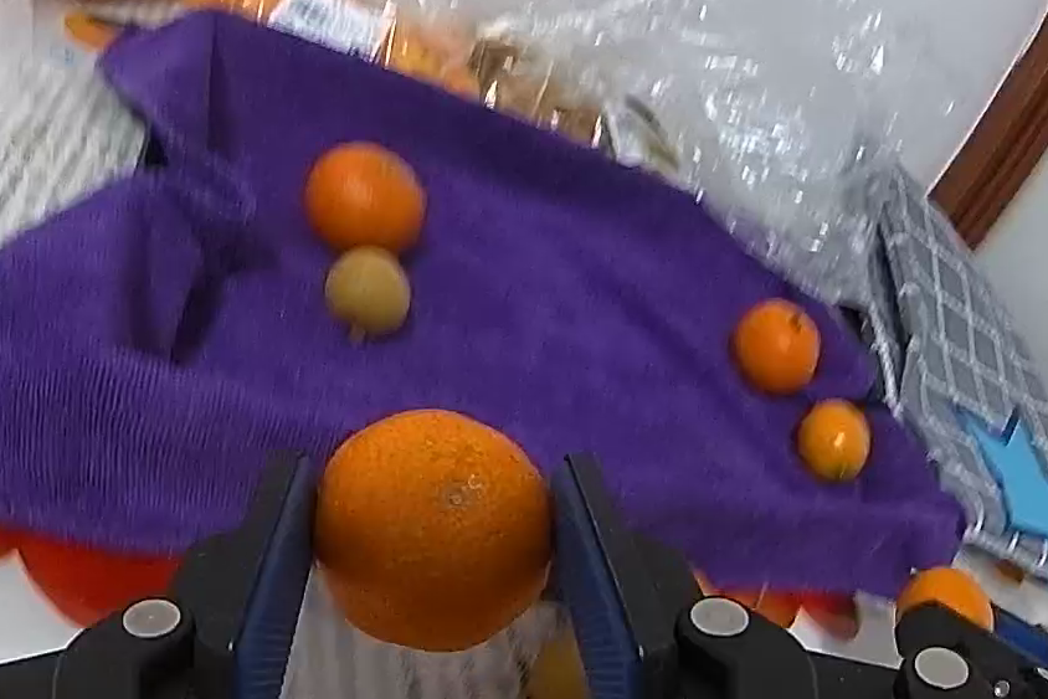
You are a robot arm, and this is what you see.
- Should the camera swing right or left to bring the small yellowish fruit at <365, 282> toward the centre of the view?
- left
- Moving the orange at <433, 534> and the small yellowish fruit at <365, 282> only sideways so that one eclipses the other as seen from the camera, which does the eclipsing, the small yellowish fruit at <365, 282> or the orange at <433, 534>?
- the orange
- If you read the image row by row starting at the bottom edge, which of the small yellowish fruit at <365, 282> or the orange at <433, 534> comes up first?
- the orange
